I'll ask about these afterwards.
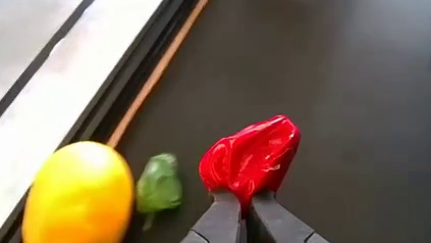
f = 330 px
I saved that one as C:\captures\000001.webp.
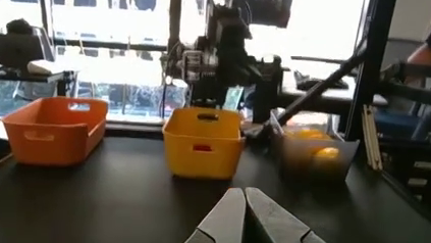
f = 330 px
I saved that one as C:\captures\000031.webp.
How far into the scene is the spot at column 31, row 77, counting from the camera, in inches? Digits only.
72.2
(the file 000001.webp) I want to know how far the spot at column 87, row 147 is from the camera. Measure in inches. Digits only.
7.6
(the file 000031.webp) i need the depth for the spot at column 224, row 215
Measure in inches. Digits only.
3.2
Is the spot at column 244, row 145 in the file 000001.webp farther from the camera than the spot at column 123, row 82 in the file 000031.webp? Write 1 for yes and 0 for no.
0
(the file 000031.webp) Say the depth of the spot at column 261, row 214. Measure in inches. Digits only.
3.3
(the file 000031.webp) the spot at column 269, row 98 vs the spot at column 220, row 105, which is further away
spot at column 269, row 98
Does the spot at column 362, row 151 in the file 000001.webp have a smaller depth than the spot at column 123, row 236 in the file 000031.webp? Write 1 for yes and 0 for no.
1
